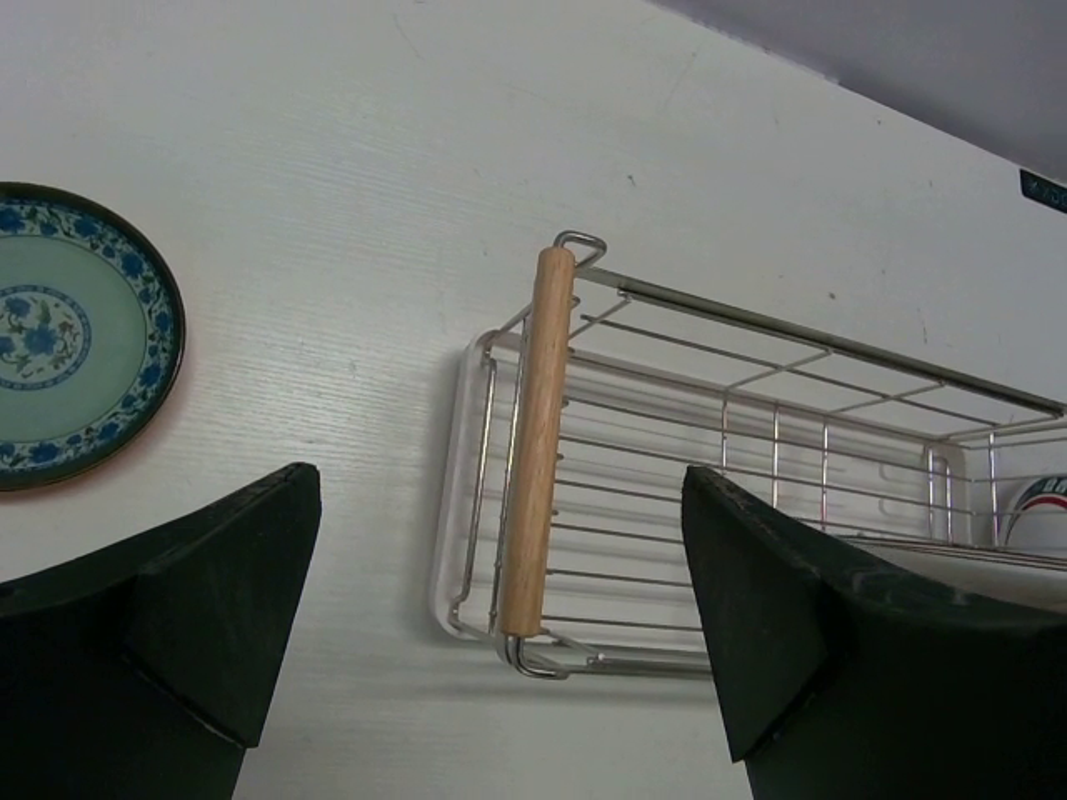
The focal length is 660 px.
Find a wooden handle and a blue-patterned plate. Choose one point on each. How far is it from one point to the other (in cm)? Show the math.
Wooden handle: pixel (551, 315), depth ≈ 24.9 cm
Blue-patterned plate: pixel (90, 300), depth ≈ 33.3 cm
Offset in the image plane ≈ 23.3 cm
Depth offset = 33.3 − 24.9 = 8.4 cm
Straight-line distance = √(offset in the image plane² + depth offset²) = √(23.3² + 8.4²) = 24.8 cm
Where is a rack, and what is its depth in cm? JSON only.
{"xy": [606, 390], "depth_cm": 44.9}
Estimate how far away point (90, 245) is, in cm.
33.4
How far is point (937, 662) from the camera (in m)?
0.056
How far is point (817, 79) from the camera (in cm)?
60.1
